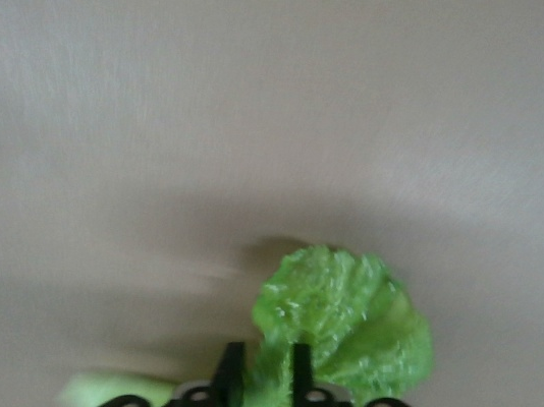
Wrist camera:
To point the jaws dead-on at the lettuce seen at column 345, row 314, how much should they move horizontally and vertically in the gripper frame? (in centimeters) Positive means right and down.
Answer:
(3.5, -2.3)
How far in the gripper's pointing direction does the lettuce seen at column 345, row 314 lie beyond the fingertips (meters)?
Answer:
0.019
